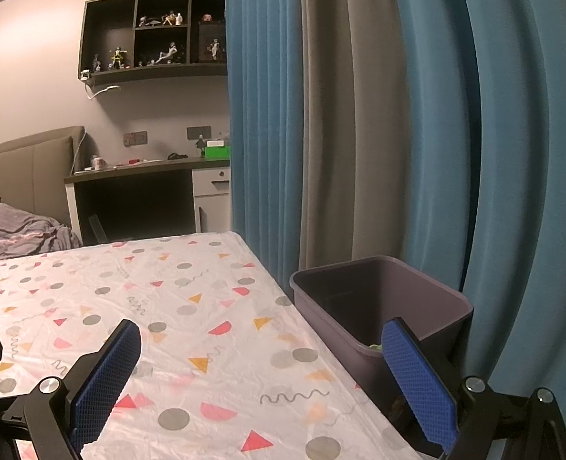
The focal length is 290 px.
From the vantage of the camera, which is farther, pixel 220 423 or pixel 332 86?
pixel 332 86

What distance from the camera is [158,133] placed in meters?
1.835

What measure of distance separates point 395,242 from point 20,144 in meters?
2.217

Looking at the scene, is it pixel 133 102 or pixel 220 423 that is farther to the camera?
pixel 133 102

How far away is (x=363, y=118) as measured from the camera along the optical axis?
0.520 m

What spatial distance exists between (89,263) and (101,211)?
1.190 m

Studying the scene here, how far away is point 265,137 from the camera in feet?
3.199

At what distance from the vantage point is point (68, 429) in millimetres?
46

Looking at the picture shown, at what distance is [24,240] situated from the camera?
1.051 metres

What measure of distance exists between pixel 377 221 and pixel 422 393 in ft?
1.685

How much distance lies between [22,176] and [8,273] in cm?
131.6

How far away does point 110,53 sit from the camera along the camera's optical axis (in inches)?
56.90

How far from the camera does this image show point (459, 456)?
0.041 meters

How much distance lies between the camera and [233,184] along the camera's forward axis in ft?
4.783

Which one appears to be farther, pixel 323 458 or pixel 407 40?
pixel 407 40

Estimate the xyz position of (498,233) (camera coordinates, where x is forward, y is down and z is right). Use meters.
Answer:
(0.315, 0.000, 0.288)

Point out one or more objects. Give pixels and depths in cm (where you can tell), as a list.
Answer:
- small pale-green scrap (376, 347)
- grey-purple trash bin (382, 298): 55.6 cm
- white cloth (214, 360): 32.2 cm

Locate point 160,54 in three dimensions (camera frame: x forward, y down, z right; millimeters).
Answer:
(1528, -1145, -761)
